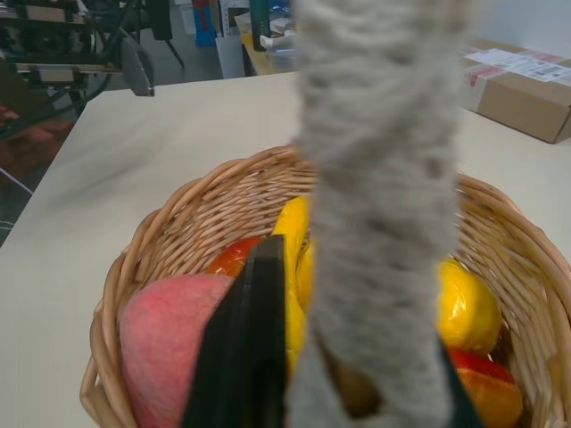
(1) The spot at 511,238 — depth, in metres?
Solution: 0.188
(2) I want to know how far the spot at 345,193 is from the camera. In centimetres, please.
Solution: 8.0
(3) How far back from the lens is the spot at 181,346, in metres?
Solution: 0.121
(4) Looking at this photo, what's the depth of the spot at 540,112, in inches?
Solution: 17.0
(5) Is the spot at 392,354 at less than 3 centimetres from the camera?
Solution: no
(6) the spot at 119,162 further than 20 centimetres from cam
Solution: yes
